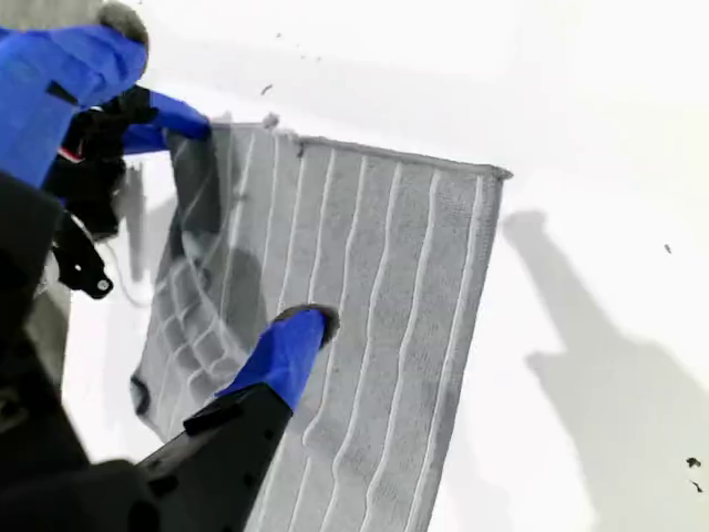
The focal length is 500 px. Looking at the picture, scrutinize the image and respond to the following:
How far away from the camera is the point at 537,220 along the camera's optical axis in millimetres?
203

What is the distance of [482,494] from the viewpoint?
229mm

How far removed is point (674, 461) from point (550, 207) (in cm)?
10.1

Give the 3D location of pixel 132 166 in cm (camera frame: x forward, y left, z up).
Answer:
(45.7, 20.5, 9.0)

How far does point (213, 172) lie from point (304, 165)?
0.10 meters

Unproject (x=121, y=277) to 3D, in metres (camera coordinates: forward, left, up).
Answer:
(0.489, 0.231, -0.012)

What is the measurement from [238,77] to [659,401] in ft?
0.98

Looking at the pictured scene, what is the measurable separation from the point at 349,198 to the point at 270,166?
70 millimetres

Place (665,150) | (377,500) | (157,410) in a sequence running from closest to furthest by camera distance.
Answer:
(665,150), (377,500), (157,410)

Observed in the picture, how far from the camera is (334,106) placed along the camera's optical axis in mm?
275

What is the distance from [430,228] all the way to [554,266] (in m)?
0.06

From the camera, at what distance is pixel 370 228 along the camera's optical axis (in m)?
0.26

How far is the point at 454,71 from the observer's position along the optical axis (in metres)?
0.22

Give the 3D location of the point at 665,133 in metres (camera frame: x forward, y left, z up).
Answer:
(0.171, -0.105, 0.045)

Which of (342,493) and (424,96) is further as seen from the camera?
(342,493)

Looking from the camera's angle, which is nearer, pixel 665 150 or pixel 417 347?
pixel 665 150

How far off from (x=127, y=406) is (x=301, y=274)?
29.7 centimetres

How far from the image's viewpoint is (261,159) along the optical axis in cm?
31.5

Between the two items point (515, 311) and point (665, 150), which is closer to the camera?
point (665, 150)

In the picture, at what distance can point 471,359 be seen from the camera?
0.23 metres

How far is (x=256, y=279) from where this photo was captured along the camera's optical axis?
0.33 m

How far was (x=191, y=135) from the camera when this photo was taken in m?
0.35

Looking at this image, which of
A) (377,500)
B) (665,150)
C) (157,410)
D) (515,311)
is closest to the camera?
(665,150)
